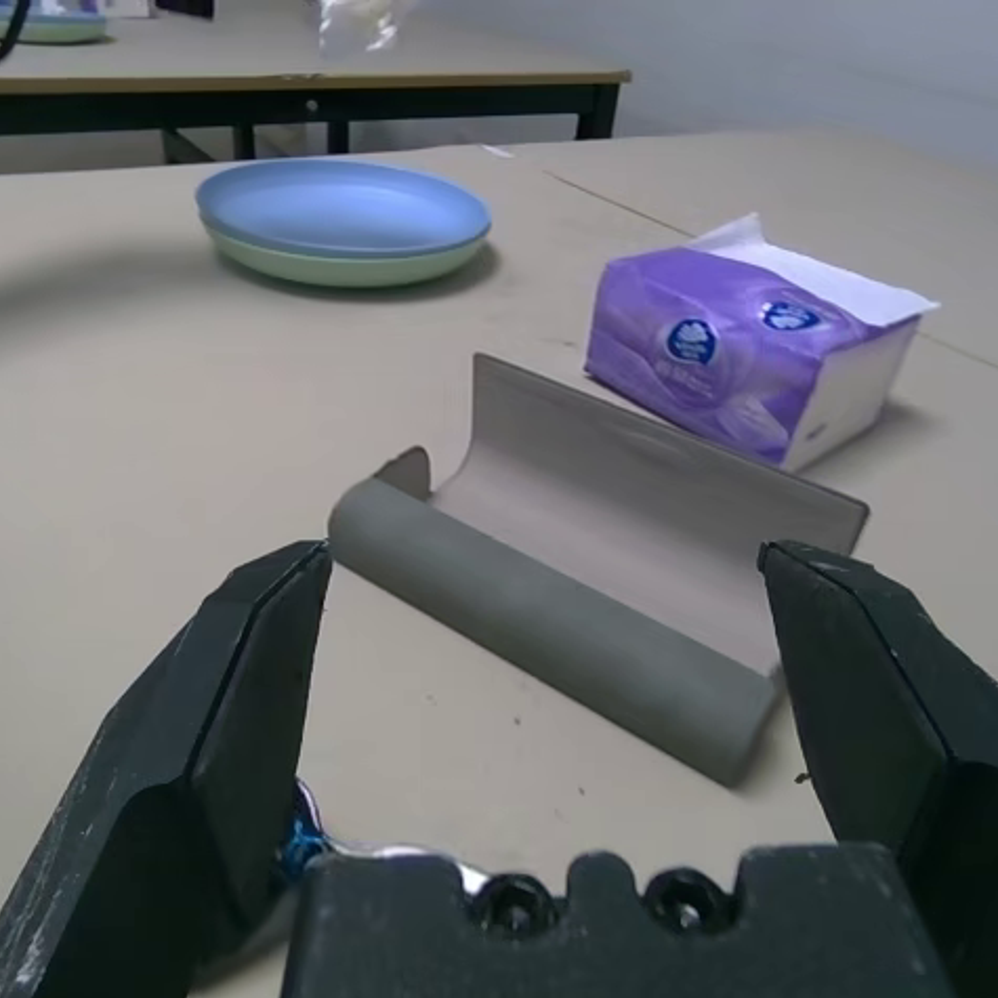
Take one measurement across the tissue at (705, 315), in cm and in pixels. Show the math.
Actual span ~ 14.8 cm
Opposite edges: (606, 267), (884, 401)
Apparent span = sqrt((884 - 606)**2 + (401 - 267)**2) = 309 px
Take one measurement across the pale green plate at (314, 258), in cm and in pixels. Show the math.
Actual span ~ 14.6 cm
Opposite edges: (224, 255), (462, 264)
Apparent span = sqrt((462 - 224)**2 + (264 - 255)**2) = 238 px
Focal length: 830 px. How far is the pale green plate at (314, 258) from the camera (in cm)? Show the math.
Distance from the camera = focal length * actual span / apparent span = 830 * 14.6 / 238 = 50.9 cm
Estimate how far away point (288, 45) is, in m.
1.446
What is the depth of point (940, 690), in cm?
8.5
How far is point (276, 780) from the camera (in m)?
0.100
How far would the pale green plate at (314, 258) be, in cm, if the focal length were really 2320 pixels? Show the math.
Distance from the camera = focal length * actual span / apparent span = 2320 * 14.6 / 238 = 142.3 cm
